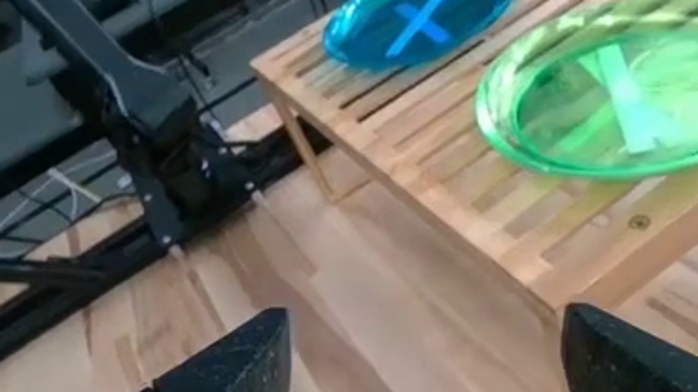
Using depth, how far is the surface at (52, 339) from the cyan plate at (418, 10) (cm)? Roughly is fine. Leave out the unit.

50

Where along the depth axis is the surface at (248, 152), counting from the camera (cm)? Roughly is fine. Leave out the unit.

75

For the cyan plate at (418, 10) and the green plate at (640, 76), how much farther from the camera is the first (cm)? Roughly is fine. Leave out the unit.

17

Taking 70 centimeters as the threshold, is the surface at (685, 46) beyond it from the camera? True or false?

false

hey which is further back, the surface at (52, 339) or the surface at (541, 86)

surface at (52, 339)

